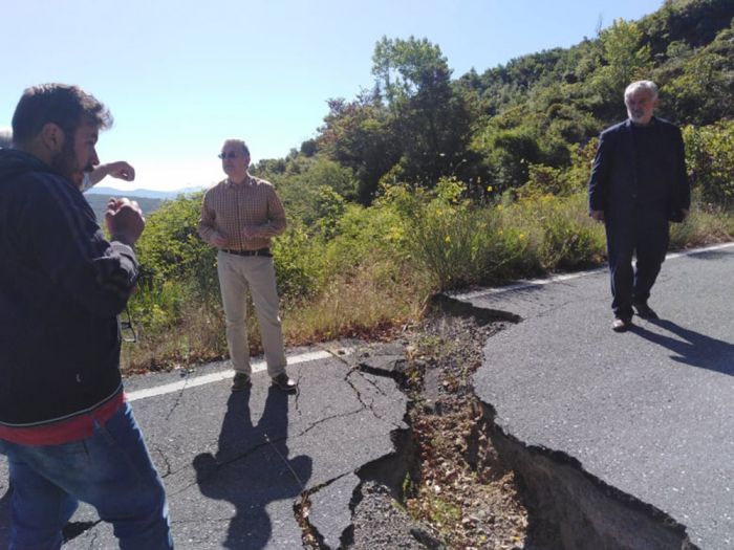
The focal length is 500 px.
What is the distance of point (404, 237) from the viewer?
21.2 ft

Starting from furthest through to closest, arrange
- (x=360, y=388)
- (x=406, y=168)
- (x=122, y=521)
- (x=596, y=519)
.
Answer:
(x=406, y=168) > (x=360, y=388) > (x=596, y=519) > (x=122, y=521)

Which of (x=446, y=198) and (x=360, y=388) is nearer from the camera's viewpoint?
(x=360, y=388)

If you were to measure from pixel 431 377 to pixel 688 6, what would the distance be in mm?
53942

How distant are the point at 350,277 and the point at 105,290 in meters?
5.43

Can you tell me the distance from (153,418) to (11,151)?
238cm

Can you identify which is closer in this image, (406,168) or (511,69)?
(406,168)

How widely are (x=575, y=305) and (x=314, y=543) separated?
3.65 m

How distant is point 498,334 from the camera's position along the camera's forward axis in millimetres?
4395

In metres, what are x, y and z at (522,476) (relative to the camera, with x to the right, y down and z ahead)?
(0.92, 1.18, 2.95)

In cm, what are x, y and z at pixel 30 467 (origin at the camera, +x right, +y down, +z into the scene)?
(-109, 62, 162)

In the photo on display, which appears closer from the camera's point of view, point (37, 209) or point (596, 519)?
point (37, 209)

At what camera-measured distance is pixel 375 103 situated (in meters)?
45.3

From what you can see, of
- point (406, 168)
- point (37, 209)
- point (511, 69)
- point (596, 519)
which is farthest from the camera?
point (511, 69)

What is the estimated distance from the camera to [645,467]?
100 inches

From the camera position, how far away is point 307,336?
473 centimetres

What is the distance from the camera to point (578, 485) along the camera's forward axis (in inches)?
103

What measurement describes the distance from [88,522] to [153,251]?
18.6 feet

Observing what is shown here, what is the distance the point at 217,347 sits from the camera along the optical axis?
454cm

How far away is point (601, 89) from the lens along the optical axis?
3709 centimetres

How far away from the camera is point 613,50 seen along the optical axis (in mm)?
37156

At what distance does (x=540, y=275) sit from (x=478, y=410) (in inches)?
125

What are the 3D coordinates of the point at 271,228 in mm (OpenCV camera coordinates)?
(-698, -336, 3654)
